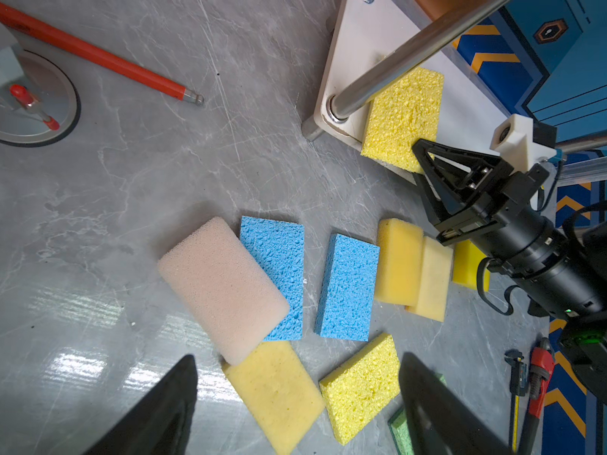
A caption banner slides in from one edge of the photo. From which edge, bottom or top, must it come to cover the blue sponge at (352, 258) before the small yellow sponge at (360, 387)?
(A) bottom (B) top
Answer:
B
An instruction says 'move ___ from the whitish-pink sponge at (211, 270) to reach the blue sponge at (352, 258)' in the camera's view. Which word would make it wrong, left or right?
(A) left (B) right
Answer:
A
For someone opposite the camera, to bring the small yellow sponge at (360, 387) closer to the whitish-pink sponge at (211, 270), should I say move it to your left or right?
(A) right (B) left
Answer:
A
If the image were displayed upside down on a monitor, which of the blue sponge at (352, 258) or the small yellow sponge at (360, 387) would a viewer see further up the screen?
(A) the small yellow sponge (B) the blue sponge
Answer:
A
